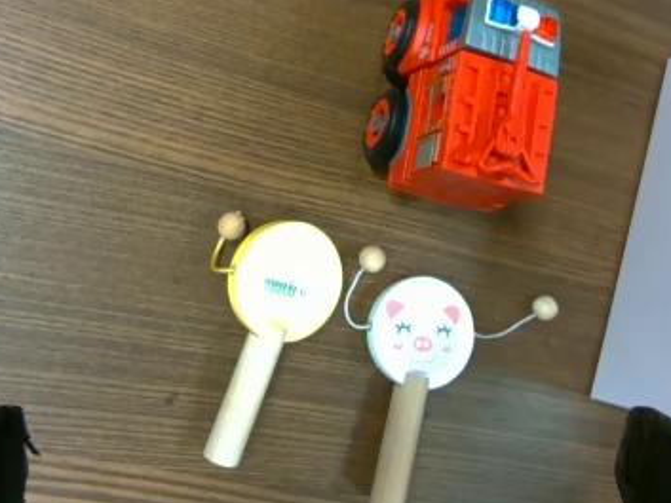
Question: If the goal is to get the red toy fire truck farther from the photo's vertical midline, should I tap its left or right side?
Answer: Left.

Question: Which edge of the photo, right or left, is the red toy fire truck farther from?
Answer: Left.

